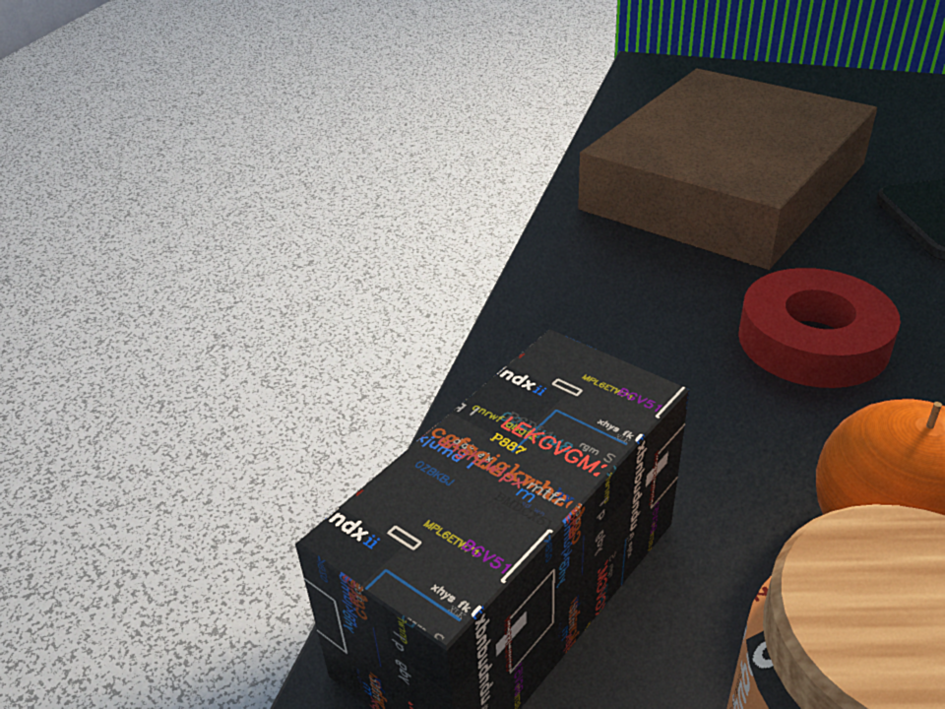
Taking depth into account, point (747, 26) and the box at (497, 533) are 617 millimeters apart.
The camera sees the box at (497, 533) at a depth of 269 millimeters.
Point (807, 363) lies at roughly 413 millimeters from the camera.
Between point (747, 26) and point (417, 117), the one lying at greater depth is point (417, 117).
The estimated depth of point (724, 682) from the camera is 306 millimeters.
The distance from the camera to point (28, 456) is 1382 millimeters.
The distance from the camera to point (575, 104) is 2283 millimeters.
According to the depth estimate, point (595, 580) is 312 millimeters from the camera.
